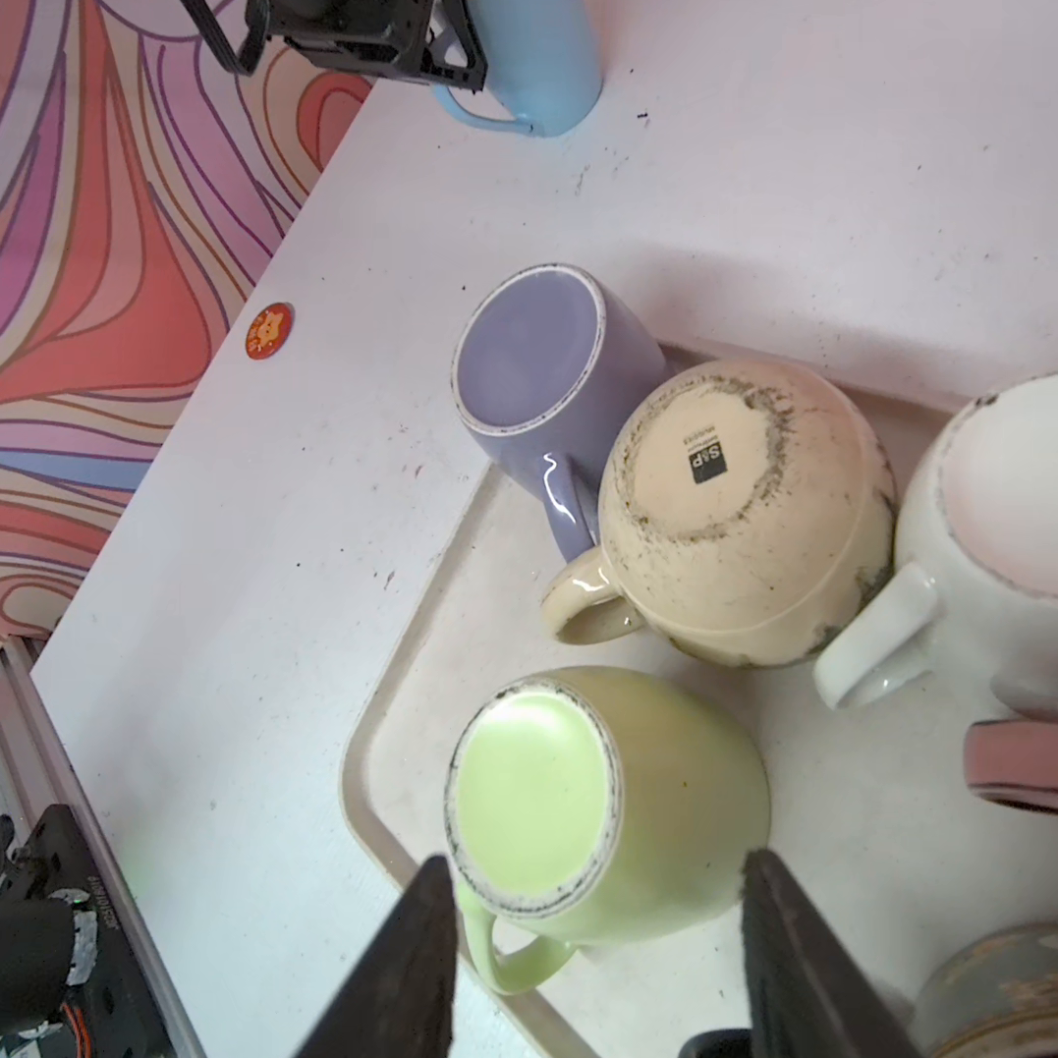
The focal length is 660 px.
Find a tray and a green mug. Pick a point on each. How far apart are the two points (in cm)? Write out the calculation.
Tray: pixel (412, 701), depth ≈ 34.1 cm
Green mug: pixel (662, 792), depth ≈ 17.9 cm
Offset in the image plane ≈ 11.3 cm
Depth offset = 34.1 − 17.9 = 16.2 cm
Total distance = √(offset in the image plane² + depth offset²) = √(11.3² + 16.2²) = 19.8 cm
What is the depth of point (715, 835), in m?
0.201
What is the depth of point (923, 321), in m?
0.280
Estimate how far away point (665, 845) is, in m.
0.179
